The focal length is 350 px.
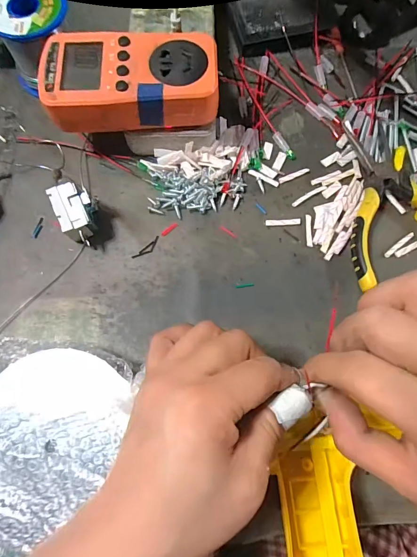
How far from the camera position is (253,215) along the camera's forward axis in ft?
0.954

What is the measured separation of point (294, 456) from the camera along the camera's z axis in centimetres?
23.4

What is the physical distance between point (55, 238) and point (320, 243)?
0.706 ft

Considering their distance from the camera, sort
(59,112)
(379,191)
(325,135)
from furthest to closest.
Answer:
(325,135) > (379,191) > (59,112)

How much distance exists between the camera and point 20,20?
0.272 meters

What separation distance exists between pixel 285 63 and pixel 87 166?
0.210 m

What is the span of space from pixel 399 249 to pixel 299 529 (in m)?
0.213

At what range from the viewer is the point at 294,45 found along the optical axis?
34.7 centimetres

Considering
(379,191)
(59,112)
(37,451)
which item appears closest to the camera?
(37,451)

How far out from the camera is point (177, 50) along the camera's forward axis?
25.7 cm

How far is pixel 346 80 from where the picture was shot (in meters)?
0.331

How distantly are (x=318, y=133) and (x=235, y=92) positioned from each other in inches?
3.35

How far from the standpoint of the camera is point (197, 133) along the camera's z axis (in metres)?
0.282

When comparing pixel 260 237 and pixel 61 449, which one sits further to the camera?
pixel 260 237

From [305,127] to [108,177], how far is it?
0.596 feet

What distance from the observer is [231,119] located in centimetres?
31.5

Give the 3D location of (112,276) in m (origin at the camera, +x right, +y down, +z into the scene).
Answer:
(-0.076, -0.001, 0.276)

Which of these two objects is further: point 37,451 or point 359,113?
point 359,113

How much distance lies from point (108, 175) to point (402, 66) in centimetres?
29.7

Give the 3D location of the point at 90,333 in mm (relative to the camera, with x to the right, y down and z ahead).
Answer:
(-88, 41, 262)

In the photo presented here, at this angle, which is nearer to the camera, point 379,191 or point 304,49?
point 379,191

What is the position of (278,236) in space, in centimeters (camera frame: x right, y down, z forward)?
(5.7, -3.4, 28.5)

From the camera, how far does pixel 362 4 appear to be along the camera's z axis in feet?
1.137
